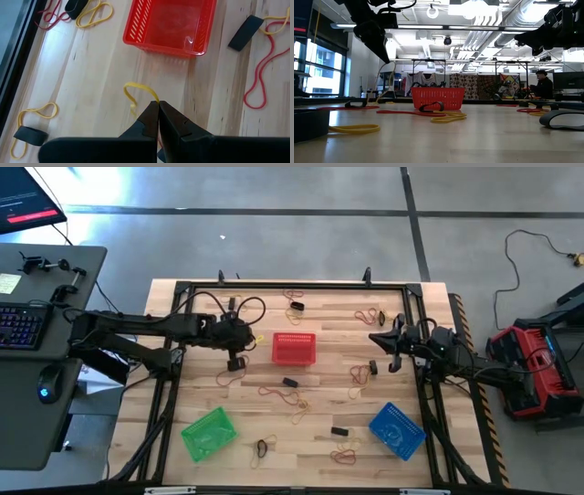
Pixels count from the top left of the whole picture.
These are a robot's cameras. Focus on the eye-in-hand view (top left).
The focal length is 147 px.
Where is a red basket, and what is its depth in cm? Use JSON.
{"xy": [170, 25], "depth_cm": 25.4}
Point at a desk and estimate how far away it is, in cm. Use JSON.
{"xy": [90, 77], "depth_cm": 26.8}
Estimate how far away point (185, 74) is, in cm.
23.7
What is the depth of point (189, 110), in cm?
22.7
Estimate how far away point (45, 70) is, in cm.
28.8
